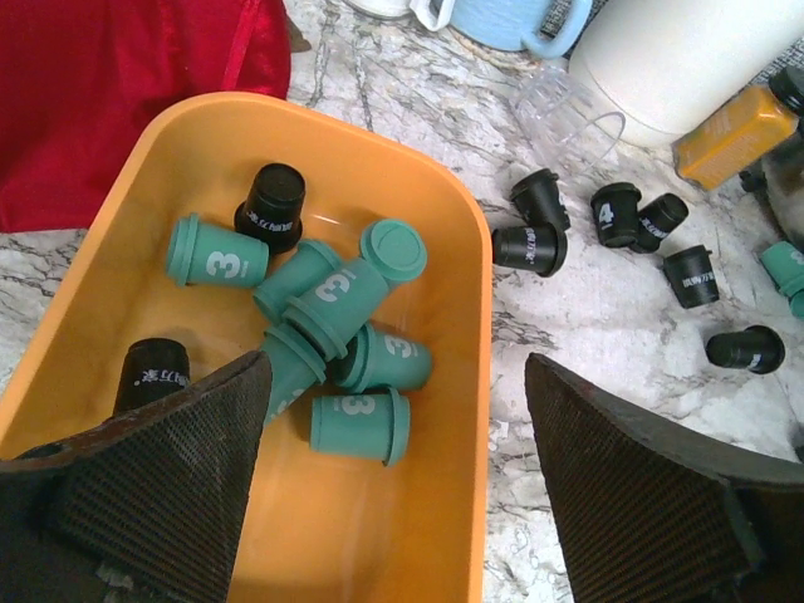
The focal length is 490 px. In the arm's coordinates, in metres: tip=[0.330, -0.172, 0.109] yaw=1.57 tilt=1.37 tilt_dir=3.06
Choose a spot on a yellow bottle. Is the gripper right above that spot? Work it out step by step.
Yellow bottle: at (760, 118)
Spot straight below the gripper: (322, 420)
Gap right in the picture ≈ 0.327 m
Gap up in the picture ≈ 0.261 m
Picture right, in the arm's axes = (cos(yaw), sin(yaw)) = (cos(1.57), sin(1.57)) = (0.001, 1.000)
Picture up, in the arm's axes = (-sin(yaw), cos(yaw)) = (-1.000, 0.001)
Move = gap right · picture right + gap up · picture up = 0.327 · (0.001, 1.000) + 0.261 · (-1.000, 0.001) = (-0.261, 0.327) m
New position = tip + move = (0.330, -0.172) + (-0.261, 0.327) = (0.069, 0.155) m
Distance to move = √((-0.261)² + 0.327²) = 0.418 m
Lined up (within 0.02 m)? 0.418 ≥ 0.02, so no
